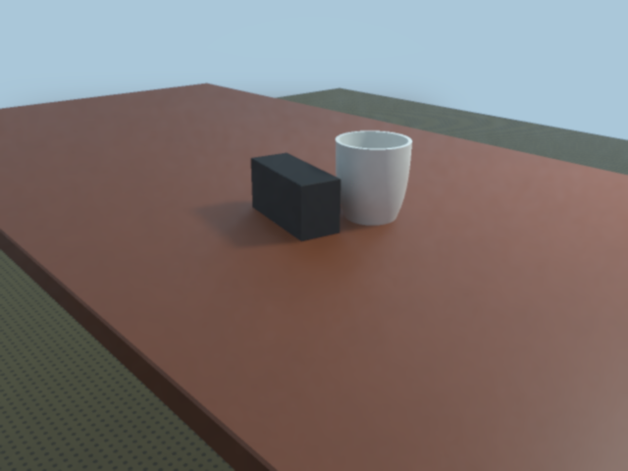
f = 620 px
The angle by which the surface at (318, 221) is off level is 90 deg.
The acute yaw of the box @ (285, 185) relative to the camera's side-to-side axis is 60 deg.
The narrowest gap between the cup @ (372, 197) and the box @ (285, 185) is 1.8 cm.
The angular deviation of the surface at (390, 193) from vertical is 8 deg.
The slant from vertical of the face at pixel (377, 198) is 9 deg.
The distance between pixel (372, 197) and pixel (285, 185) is 9.7 cm.
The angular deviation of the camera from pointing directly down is 67 deg.
